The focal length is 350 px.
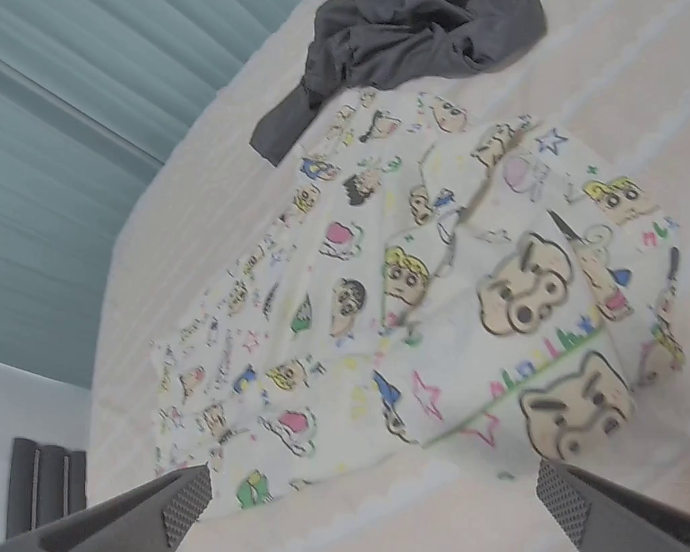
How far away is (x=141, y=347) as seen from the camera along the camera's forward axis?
0.64m

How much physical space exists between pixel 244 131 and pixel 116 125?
3.366 feet

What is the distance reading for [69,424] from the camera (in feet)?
5.82

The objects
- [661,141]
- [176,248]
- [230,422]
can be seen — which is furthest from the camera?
[176,248]

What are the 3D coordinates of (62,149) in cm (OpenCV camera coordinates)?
(-125.4, -57.2, 126.4)

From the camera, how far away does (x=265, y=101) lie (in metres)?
0.74

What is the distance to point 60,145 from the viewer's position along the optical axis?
1.25 m

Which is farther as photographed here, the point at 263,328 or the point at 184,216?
the point at 184,216

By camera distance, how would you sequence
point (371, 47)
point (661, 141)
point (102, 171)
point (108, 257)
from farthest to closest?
1. point (108, 257)
2. point (102, 171)
3. point (371, 47)
4. point (661, 141)

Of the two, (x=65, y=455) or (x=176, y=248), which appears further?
(x=65, y=455)

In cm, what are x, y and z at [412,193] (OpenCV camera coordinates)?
(5.8, -7.3, 29.9)

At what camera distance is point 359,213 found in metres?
0.33

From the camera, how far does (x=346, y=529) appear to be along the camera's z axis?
0.22 metres

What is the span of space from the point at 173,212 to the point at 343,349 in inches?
30.10

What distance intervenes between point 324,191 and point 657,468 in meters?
0.36

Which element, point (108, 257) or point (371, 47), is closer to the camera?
point (371, 47)

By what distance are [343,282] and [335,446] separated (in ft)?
0.45

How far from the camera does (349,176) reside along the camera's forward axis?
36.0 cm

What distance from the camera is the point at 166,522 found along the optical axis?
65 millimetres

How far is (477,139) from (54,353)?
101.67 inches

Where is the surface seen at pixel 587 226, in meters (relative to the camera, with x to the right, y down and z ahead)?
(0.151, -0.033, 0.189)

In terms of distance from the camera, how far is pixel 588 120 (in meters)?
0.23

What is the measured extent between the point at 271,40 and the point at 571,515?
1365 mm
